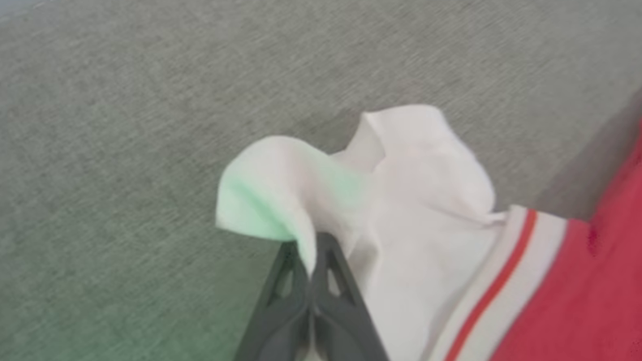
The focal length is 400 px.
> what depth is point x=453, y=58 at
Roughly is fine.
17 cm or so.
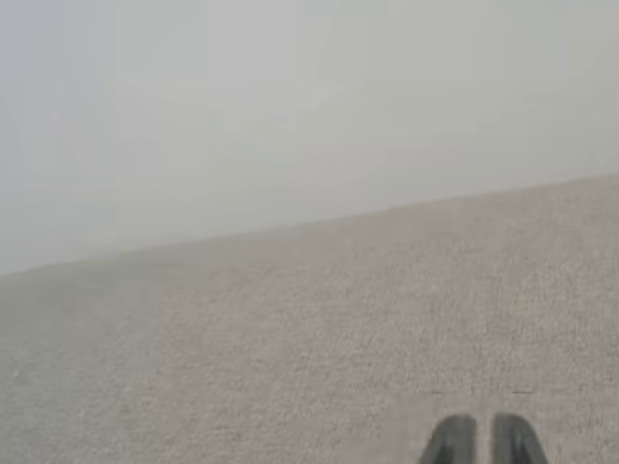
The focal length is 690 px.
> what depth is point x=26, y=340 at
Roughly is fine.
46 cm or so.
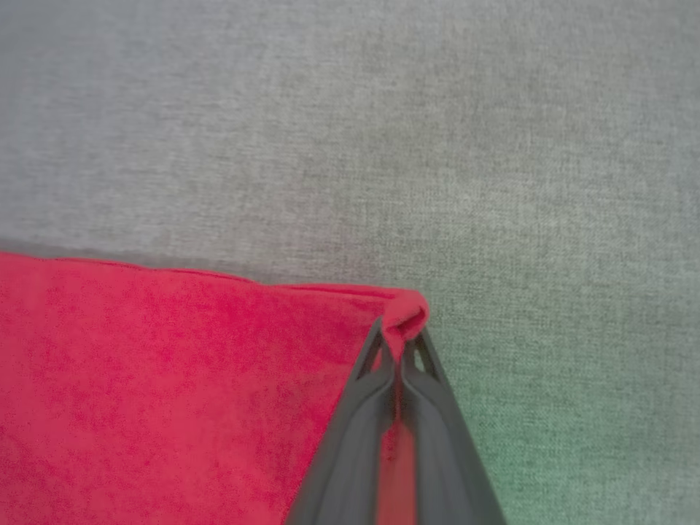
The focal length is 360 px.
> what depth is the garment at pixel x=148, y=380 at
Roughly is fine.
13 cm or so.
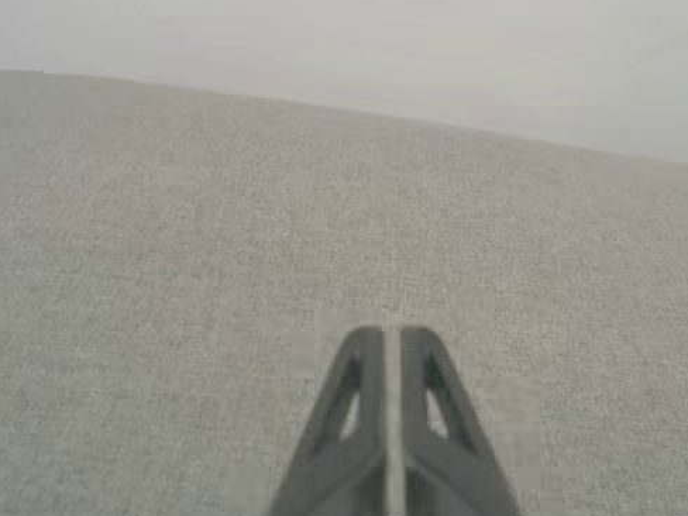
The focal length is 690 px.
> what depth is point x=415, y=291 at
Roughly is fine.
31 cm or so.
